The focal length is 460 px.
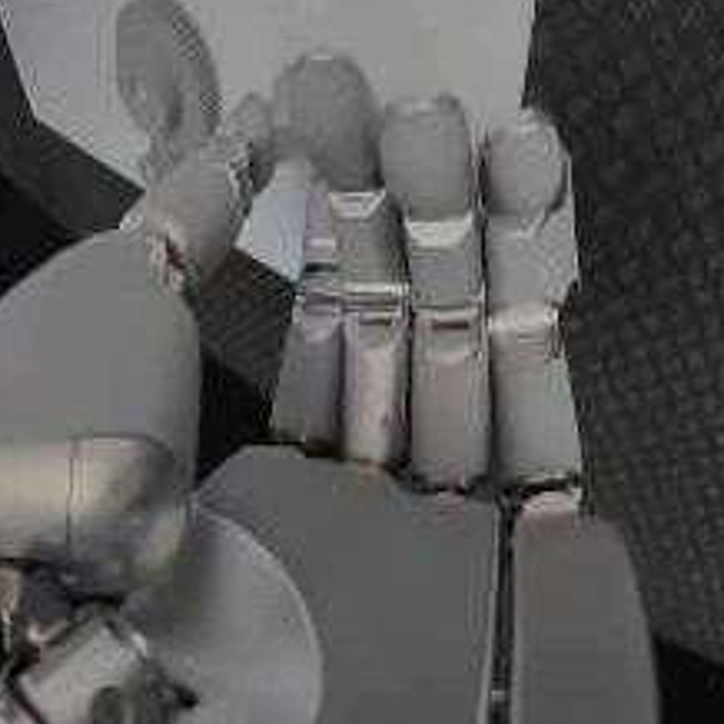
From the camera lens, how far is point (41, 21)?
198mm

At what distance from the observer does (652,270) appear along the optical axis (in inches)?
4.85

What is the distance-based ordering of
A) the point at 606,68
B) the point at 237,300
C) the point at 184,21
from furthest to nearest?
the point at 237,300
the point at 184,21
the point at 606,68

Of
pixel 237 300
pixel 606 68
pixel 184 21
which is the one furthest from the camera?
pixel 237 300

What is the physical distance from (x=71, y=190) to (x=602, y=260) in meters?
0.41

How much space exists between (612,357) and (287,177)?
0.13 metres

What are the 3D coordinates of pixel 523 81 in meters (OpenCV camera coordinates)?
(0.045, -0.055, 0.105)

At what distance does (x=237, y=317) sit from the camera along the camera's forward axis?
27.4 cm

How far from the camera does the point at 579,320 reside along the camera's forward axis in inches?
5.79

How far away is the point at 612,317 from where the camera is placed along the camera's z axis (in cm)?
14.0

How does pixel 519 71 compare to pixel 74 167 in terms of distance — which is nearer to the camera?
pixel 519 71

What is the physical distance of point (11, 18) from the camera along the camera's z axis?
8.55 inches

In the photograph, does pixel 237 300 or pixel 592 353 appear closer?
pixel 592 353

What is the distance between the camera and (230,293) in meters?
0.26

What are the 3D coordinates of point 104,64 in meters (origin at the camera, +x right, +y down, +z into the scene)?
(-0.138, -0.124, 0.191)

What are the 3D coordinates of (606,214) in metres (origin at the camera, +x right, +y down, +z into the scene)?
(0.072, -0.029, 0.120)

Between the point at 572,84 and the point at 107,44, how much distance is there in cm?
21.3

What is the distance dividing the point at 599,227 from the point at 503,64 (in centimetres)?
4.9

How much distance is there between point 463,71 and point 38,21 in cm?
27.8

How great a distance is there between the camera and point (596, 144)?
0.359ft

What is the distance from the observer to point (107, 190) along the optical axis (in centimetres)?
29.4

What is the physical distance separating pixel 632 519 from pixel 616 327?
93 mm
